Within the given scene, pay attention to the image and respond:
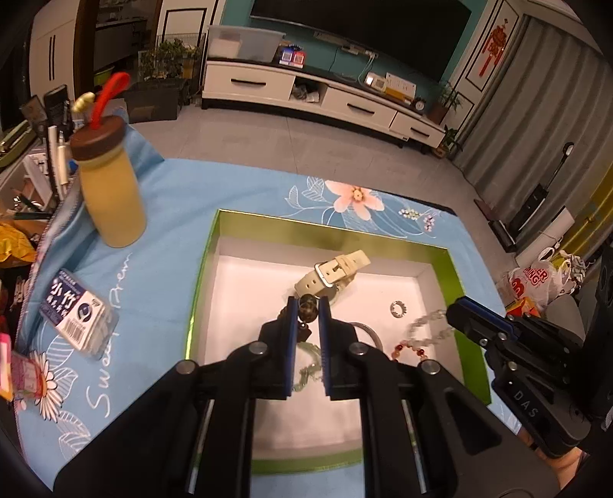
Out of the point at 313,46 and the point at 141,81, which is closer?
the point at 141,81

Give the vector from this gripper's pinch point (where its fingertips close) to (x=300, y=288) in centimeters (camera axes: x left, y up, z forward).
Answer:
(0.5, -0.8, 8.5)

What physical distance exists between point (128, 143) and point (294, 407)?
357 mm

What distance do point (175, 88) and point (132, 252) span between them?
1390mm

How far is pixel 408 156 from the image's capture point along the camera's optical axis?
1.83m

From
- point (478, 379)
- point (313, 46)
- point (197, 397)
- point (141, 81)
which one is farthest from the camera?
point (313, 46)

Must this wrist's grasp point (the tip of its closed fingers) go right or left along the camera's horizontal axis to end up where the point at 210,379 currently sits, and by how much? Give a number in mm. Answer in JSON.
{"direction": "left", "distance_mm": 31}

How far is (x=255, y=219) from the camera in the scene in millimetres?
208

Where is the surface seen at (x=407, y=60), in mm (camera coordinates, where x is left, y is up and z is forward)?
(-830, 1506, 1369)

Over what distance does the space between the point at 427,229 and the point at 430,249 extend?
0.17 metres

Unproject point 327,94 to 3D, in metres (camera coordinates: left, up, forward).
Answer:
(-0.150, 1.039, 1.412)

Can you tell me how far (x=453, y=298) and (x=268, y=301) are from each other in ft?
0.71

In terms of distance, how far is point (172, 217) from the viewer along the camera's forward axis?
263mm

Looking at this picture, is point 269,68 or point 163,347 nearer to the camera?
point 163,347

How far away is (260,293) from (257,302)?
10 millimetres

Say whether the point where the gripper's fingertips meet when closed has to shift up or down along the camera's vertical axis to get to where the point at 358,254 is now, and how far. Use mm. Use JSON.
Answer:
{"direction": "up", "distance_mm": 23}

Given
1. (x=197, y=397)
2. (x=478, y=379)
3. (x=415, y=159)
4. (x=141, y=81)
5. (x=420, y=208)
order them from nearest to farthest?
1. (x=197, y=397)
2. (x=478, y=379)
3. (x=420, y=208)
4. (x=141, y=81)
5. (x=415, y=159)

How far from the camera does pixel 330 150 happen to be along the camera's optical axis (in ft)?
4.66

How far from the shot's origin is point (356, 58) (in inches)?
55.58

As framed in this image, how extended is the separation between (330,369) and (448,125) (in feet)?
8.81

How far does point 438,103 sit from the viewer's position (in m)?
1.66

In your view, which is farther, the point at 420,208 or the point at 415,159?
the point at 415,159

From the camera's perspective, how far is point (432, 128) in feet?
5.53

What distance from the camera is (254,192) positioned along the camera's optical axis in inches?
12.89

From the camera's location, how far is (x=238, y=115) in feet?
4.60

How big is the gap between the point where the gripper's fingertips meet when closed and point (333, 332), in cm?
4.1

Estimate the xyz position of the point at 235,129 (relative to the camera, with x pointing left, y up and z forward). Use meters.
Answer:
(0.433, 0.692, 1.274)
